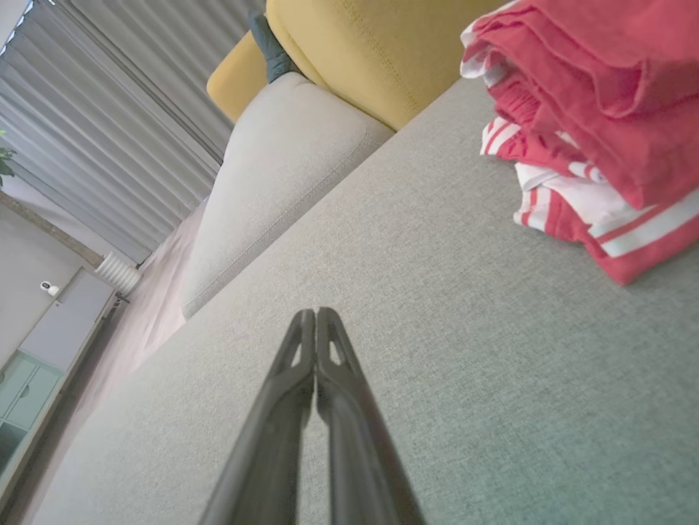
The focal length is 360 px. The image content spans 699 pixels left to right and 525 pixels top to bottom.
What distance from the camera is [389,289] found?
24.4 cm

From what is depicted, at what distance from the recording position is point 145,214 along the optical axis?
3788 mm

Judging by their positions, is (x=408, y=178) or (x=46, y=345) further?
(x=46, y=345)

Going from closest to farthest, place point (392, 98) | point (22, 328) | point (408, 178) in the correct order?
1. point (408, 178)
2. point (392, 98)
3. point (22, 328)

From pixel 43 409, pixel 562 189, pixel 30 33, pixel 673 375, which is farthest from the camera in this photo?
pixel 30 33

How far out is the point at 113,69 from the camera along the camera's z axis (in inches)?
123.48

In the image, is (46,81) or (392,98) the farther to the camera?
(46,81)

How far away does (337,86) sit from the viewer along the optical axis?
39.66 inches

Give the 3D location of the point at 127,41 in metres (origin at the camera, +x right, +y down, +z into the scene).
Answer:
(-1.960, -1.961, 3.077)

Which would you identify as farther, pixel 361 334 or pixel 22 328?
pixel 22 328

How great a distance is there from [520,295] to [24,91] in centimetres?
448.4

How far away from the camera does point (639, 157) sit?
140 millimetres

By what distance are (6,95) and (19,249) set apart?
148.0 cm

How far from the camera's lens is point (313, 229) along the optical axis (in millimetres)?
395

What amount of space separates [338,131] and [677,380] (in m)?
0.655

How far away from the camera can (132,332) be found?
2.263 m

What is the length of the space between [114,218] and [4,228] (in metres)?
1.049

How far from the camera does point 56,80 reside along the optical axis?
3.059 meters

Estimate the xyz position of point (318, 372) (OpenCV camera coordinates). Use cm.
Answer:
(-0.7, 2.5, 7.8)

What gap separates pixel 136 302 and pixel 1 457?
1.369m

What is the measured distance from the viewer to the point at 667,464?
0.396 ft

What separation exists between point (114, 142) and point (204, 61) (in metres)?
1.197

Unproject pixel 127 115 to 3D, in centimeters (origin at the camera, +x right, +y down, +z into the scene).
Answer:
(-214.0, -142.1, 332.6)
